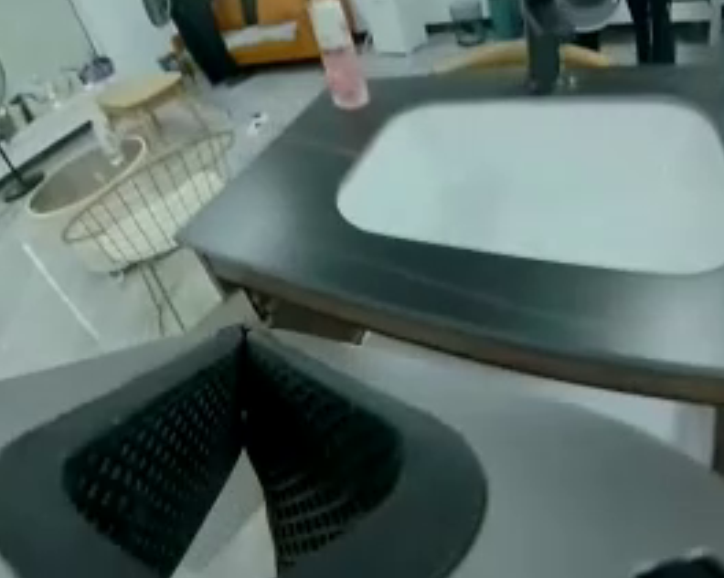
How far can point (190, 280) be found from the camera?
1600 mm

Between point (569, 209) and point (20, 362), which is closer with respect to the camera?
point (569, 209)

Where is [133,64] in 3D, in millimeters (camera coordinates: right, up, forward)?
(-2317, 2204, 3319)

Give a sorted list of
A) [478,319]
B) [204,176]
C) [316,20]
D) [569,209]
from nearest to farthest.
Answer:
1. [478,319]
2. [569,209]
3. [316,20]
4. [204,176]

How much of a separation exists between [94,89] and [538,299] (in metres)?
4.12

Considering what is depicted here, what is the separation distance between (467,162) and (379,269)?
254 mm

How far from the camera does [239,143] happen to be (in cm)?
218.9

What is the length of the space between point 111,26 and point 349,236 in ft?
13.99

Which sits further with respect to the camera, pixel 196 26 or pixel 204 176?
pixel 196 26

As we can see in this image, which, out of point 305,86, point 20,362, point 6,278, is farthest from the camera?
point 305,86

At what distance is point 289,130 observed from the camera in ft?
2.14

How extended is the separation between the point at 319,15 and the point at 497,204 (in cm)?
38.4

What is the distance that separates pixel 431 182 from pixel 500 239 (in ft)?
0.47

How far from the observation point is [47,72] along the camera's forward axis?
2736mm

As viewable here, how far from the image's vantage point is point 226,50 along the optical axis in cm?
288.3

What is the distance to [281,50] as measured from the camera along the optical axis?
2711 millimetres

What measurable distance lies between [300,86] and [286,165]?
236.1cm

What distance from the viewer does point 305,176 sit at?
54.6cm

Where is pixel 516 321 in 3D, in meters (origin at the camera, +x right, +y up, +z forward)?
(0.121, -0.029, 0.343)

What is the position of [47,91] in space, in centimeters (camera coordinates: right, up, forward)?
(-285.4, 163.5, 273.8)

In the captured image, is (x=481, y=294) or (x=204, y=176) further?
(x=204, y=176)

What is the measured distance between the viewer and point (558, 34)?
0.46 m

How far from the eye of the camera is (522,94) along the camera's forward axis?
1.847 feet
